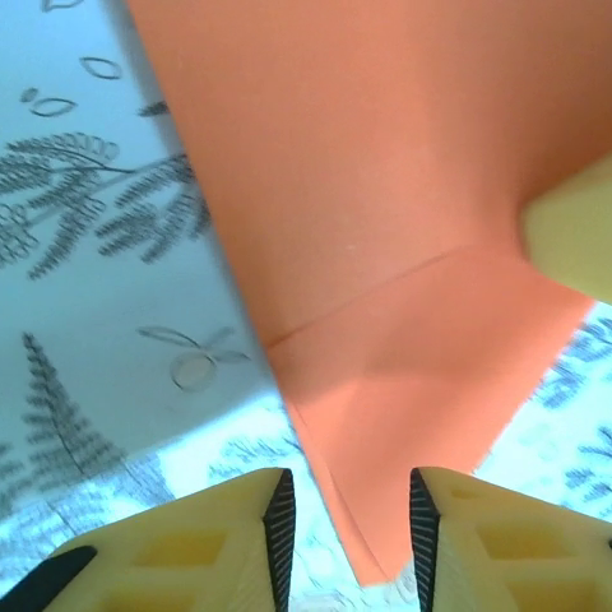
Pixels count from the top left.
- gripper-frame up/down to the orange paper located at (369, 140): 5.8 cm up.
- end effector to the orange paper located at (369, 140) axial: 4.1 cm.
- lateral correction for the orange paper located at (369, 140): 0.3 cm right.
